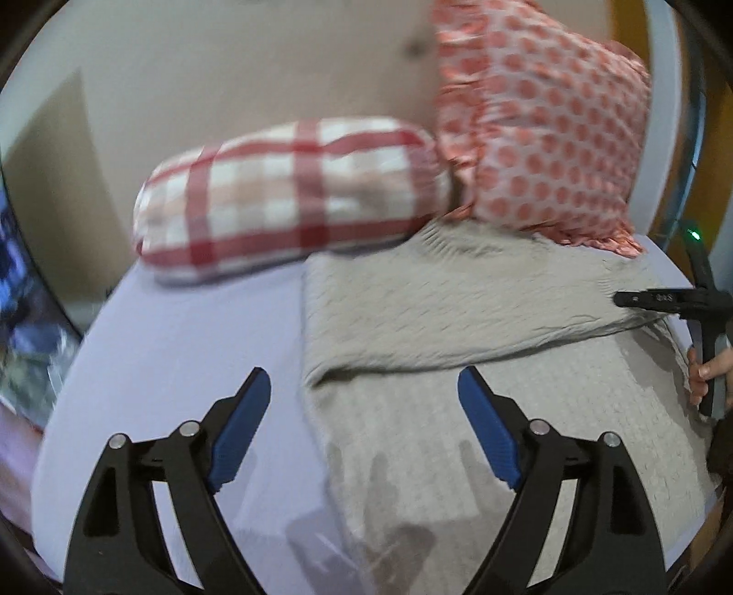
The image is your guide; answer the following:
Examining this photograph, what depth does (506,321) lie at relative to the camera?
0.839ft

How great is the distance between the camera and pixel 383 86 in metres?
0.331

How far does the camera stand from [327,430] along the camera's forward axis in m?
0.180

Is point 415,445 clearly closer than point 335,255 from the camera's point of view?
Yes

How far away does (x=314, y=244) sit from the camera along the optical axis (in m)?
0.316

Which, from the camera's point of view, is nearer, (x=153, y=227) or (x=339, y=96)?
(x=153, y=227)

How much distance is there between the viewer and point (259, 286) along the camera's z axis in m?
0.304

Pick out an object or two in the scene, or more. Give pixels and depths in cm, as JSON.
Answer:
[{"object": "red-checked pillow", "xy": [293, 192], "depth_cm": 28.3}, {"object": "lilac bed sheet", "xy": [193, 348], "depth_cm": 23.6}, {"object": "coral polka-dot pillow", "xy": [550, 128], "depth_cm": 26.7}]

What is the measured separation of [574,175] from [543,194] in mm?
77

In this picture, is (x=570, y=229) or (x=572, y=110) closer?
(x=572, y=110)

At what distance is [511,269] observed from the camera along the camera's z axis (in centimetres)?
32.2

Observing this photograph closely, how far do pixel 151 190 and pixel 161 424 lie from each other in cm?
28.0

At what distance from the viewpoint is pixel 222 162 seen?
0.272 metres

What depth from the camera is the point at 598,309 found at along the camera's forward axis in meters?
0.261

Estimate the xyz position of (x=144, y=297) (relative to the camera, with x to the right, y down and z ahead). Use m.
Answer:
(-0.307, -0.006, 0.306)

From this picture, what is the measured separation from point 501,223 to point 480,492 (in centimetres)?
33.0

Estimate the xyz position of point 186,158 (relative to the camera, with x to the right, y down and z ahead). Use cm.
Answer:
(-23.8, -19.1, 28.5)

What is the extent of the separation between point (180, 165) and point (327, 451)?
0.364 metres
